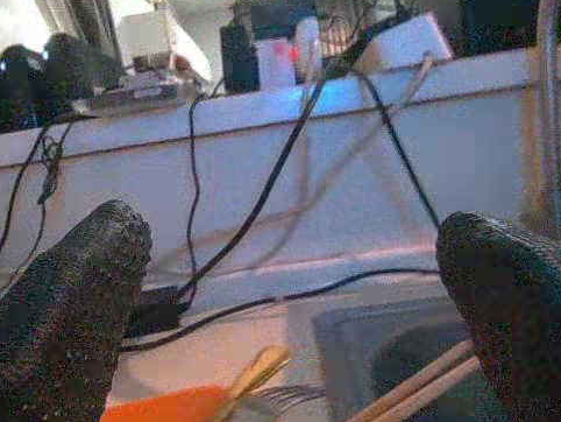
Q1. what is distance of the spot at (x=52, y=41) to the camera
Answer in a sentence.
A1. Measured from the camera, the spot at (x=52, y=41) is 55.3 cm away.

Q2. What distance separates the spot at (x=374, y=72) from the camera? Answer in a sentence.
A2. The distance from the camera to the spot at (x=374, y=72) is 50.6 cm.

Q3. Tell which is farther away: the spot at (x=384, y=176) or the spot at (x=245, y=398). Answer in a sentence.
A3. Between the spot at (x=384, y=176) and the spot at (x=245, y=398), the greater distance from the camera belongs to the spot at (x=384, y=176).

Q4. Not the pixel distance, the real one: how far is the spot at (x=52, y=41) from the spot at (x=245, y=398)? Answer in a sentence.
A4. The vector from the spot at (x=52, y=41) to the spot at (x=245, y=398) has a length of 50.5 cm.

Q5. Measure the straight-line distance from the spot at (x=374, y=72) to the spot at (x=384, y=176). Answer in a sentence.
A5. As the crow flies, the spot at (x=374, y=72) to the spot at (x=384, y=176) is 11.4 cm.

Q6. Looking at this photo, what's the depth of the spot at (x=482, y=259)? Answer in a sentence.
A6. The camera sees the spot at (x=482, y=259) at a depth of 8.6 cm.

Q7. What is the depth value of the spot at (x=258, y=95)? Answer in a sentence.
A7. The camera sees the spot at (x=258, y=95) at a depth of 51.1 cm.

Q8. The spot at (x=496, y=153) — depth? Answer in a sentence.
A8. The depth of the spot at (x=496, y=153) is 52.3 cm.

